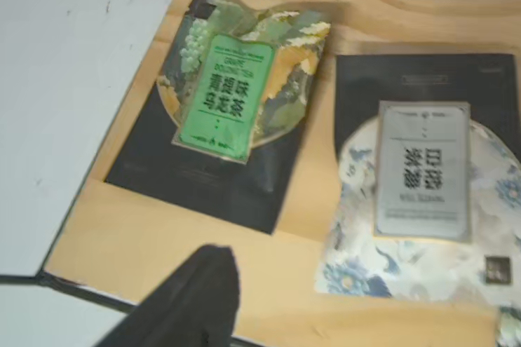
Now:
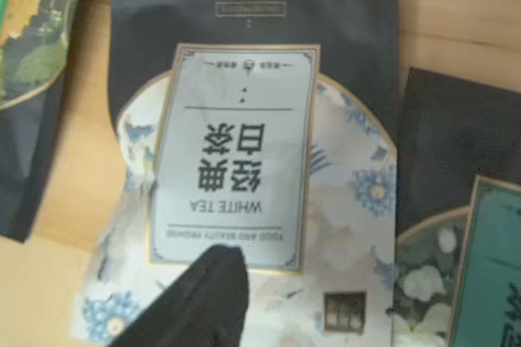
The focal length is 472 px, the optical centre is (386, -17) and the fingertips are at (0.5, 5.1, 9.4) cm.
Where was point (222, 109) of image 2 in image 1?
[412, 140]
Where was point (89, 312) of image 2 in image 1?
[329, 273]
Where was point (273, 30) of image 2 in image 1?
[439, 93]
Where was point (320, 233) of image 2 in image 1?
[479, 218]
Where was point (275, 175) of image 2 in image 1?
[449, 180]
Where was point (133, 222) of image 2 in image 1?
[361, 209]
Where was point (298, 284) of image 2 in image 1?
[468, 251]
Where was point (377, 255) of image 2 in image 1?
[515, 233]
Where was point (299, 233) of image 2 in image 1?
[467, 216]
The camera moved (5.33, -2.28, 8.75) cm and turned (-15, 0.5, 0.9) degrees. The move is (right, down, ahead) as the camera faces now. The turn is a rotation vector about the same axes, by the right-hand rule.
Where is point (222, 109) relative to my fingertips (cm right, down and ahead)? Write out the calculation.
Match in image 1: (412, 140)
Lens distortion: small
Without the rotation = (412, 140) rotated by (15, -0.5, -0.9) degrees = (408, 11)
Parallax in x = 408 - 222 = 186 px
Pixels from centre = 408 - 386 = 22 px
Depth = (focal length * move right - pixels from centre * move ahead) / parallax = (472 * 5.33 - 22 * 8.75) / 186 = (2515.76 - 192.5) / 186 = 2323.26 / 186 = 12.5 cm
Right of the camera: about -4.4 cm
Down from the camera: about 3.1 cm
From the fingertips = (right, down, depth) - fingertips = (-4.4, 3.1, 12.5) - (0.5, 5.1, 9.4) = (-4.9, -2.0, 3.1) cm
Is that point where the fingertips would close? no
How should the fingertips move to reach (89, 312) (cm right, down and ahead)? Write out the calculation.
Match in image 1: (329, 273)
Lens distortion: small
Without the rotation = (329, 273) rotated by (15, -0.5, -0.9) degrees = (335, 124)
Parallax in x = 335 - 89 = 246 px
Pixels from centre = 335 - 386 = -51 px
Depth = (focal length * move right - pixels from centre * move ahead) / parallax = (472 * 5.33 - (-51) * 8.75) / 246 = (2515.76 - (-446.25)) / 246 = 2962.01 / 246 = 12.0 cm
Right of the camera: about -7.6 cm
Down from the camera: about 7.8 cm
From the fingertips = (right, down, depth) - fingertips = (-7.6, 7.8, 12.0) - (0.5, 5.1, 9.4) = (-8.1, 2.7, 2.6) cm
Is that point where the fingertips would close? no
